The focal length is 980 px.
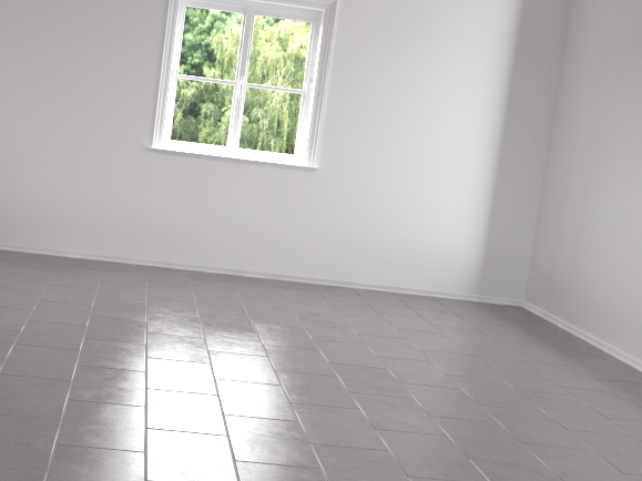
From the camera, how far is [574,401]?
491cm

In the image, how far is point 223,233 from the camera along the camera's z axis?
717 cm

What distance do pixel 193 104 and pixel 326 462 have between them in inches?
166

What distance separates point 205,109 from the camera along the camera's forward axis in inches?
285

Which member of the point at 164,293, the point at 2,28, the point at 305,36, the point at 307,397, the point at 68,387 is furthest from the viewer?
the point at 305,36

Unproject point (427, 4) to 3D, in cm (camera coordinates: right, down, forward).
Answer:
(77, -171, 720)

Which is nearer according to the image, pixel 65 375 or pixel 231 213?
pixel 65 375

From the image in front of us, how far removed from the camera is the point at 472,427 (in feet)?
13.8

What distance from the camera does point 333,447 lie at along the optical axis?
3678 mm

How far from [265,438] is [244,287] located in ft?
10.3

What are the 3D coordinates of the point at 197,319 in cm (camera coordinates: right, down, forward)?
(-69, 45, 552)

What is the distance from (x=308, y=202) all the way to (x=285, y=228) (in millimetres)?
260

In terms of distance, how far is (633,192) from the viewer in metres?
6.19

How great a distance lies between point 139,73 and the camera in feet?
22.7

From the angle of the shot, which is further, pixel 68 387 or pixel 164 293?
pixel 164 293

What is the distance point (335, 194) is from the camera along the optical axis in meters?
7.27

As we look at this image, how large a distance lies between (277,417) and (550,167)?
4.14 m

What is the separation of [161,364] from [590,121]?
376 cm

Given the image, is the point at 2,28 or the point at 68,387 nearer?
the point at 68,387

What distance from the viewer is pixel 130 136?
22.8 ft

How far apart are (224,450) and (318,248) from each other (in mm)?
3923

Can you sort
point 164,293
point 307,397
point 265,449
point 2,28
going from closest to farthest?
point 265,449
point 307,397
point 164,293
point 2,28

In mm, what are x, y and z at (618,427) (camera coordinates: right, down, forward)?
(1314, 829, 4563)
